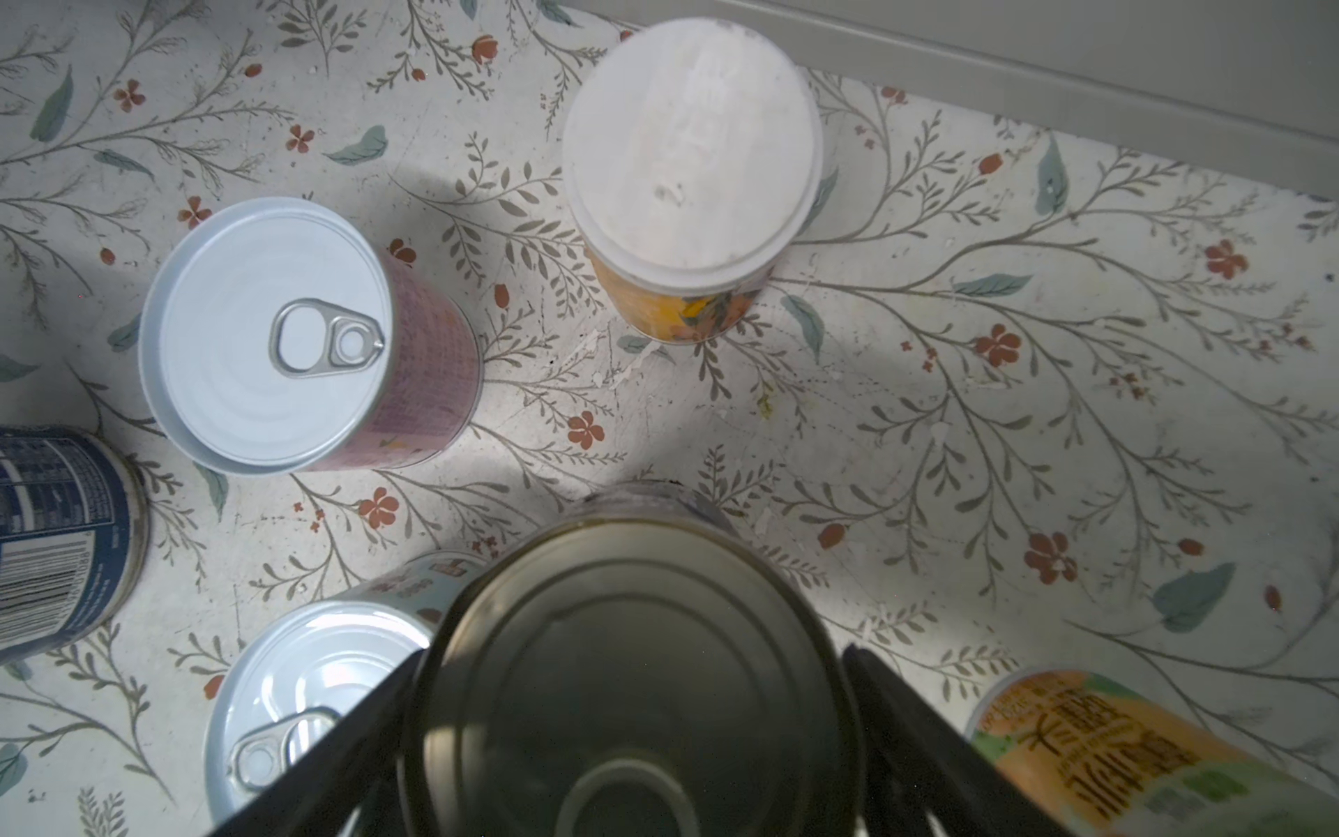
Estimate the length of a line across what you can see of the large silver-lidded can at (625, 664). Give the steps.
True span ≈ 6.5 cm
Edge pixels: (422, 664), (839, 664)
Span in pixels = 839 - 422 = 417 px
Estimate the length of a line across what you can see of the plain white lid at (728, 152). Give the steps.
True span ≈ 6.4 cm
Edge pixels: (564, 165), (821, 146)
Span in pixels = √((821 - 564)² + (165 - 146)²) = 258 px
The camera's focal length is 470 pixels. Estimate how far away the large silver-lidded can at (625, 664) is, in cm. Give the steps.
Distance = focal length · true span / span in pixels = 470 · 6.5 / 417 = 7.3 cm
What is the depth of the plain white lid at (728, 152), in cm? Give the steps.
Distance = focal length · true span / span in pixels = 470 · 6.4 / 258 = 11.7 cm
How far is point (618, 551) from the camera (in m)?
0.07
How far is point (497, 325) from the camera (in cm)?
19.2
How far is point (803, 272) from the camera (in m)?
0.19
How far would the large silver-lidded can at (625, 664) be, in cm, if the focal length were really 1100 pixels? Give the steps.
Distance = focal length · true span / span in pixels = 1100 · 6.5 / 417 = 17.1 cm
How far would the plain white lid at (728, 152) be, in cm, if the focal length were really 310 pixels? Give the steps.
Distance = focal length · true span / span in pixels = 310 · 6.4 / 258 = 7.7 cm
